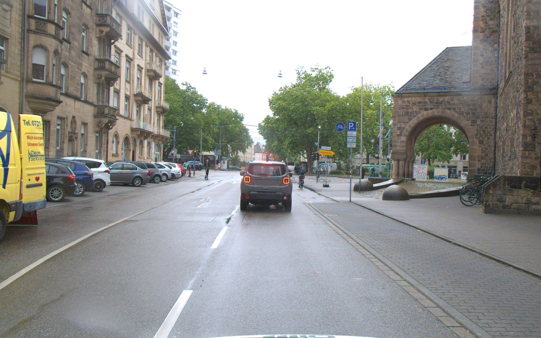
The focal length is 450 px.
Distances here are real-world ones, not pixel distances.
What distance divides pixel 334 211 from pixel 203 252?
840 centimetres

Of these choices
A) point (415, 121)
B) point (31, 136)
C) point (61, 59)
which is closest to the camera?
point (31, 136)

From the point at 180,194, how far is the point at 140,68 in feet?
108

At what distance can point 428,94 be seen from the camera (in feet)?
110

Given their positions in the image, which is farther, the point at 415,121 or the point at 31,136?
the point at 415,121

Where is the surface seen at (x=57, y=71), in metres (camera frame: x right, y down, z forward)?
(-13.69, -5.68, 28.64)

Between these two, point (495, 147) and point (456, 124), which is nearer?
point (495, 147)

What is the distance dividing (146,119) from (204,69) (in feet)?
55.2

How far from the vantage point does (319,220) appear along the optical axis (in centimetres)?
1323

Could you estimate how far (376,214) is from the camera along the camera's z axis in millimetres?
15166

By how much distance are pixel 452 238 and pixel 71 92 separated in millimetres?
30493

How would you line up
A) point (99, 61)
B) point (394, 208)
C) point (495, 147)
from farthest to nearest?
point (99, 61) > point (495, 147) > point (394, 208)

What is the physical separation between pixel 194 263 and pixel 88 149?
1296 inches

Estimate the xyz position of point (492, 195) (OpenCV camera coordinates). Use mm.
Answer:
(7293, 945, 15223)

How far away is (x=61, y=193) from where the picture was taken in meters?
16.8

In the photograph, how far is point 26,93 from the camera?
26.6 m

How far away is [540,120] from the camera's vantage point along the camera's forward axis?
1668cm

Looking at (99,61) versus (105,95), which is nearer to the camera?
(99,61)

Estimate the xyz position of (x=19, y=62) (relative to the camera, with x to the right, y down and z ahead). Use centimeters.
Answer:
(-1454, -565, 2593)

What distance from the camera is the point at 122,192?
23621 mm

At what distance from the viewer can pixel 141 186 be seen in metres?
29.4

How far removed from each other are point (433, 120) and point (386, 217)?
26.5 m

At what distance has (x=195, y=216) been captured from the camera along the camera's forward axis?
13.4 metres
